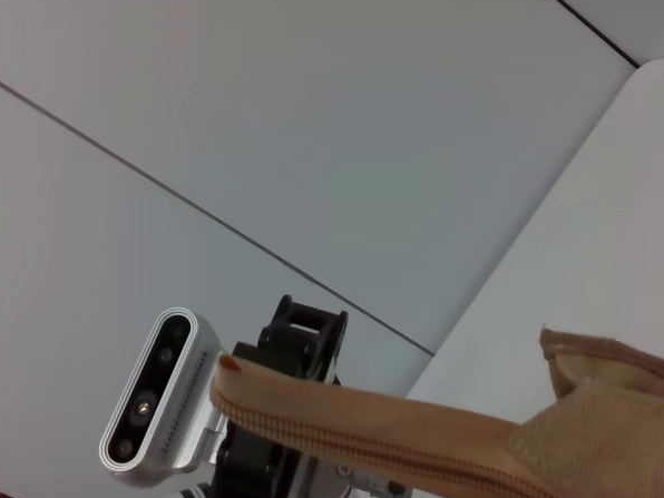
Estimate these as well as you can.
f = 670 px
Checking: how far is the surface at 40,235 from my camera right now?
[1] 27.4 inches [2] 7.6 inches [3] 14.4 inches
1
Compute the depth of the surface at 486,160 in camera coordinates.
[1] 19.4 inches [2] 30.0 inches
2
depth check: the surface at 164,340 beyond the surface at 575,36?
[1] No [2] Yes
1
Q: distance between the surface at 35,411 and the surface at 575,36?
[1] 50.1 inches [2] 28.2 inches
2
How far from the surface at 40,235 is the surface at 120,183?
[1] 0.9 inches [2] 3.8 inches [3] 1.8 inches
2
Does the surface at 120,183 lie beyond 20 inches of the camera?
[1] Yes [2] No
1
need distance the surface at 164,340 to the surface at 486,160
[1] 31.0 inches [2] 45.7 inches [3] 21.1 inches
3
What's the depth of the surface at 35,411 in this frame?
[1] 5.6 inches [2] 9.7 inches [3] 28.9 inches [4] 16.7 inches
3
